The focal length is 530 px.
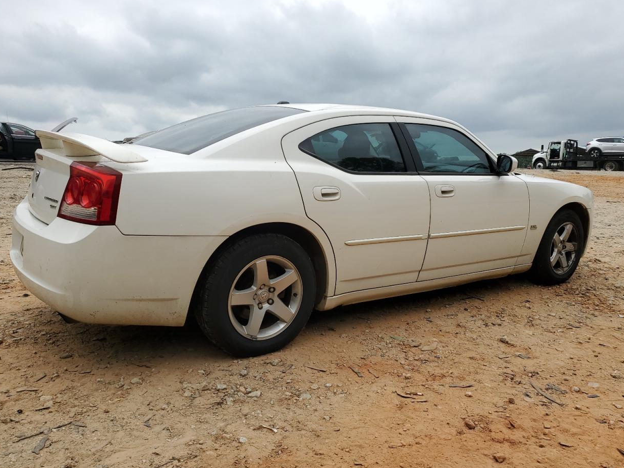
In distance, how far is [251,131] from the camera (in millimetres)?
3128

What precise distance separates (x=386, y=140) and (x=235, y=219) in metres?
1.41

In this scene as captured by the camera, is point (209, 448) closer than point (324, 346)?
Yes

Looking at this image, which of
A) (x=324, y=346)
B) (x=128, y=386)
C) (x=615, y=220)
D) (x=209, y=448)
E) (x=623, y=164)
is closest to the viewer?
(x=209, y=448)

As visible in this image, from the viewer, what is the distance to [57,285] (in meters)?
2.59

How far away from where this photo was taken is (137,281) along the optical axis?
104 inches

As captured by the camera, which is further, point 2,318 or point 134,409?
point 2,318

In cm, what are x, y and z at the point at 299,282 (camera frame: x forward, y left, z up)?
(314, 7, -29)

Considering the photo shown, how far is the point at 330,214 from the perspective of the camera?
3182 millimetres

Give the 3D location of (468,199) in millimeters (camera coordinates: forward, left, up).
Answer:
(3929, -1154, 252)

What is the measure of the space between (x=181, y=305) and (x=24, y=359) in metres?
1.01

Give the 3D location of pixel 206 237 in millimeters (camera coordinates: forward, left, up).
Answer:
(2732, 544, -18)

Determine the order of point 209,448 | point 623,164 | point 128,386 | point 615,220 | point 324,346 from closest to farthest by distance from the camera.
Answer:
point 209,448, point 128,386, point 324,346, point 615,220, point 623,164

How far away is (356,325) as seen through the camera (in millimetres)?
3726

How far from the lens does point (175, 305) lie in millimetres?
2769

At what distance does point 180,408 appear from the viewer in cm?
254

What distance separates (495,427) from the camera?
245 centimetres

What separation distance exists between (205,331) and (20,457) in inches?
41.2

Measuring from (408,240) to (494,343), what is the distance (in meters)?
0.89

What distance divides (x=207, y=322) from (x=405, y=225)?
4.84ft

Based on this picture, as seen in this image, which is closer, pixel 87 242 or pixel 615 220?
pixel 87 242

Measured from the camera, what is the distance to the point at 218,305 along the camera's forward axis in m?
2.84

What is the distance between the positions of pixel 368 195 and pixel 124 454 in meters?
2.00
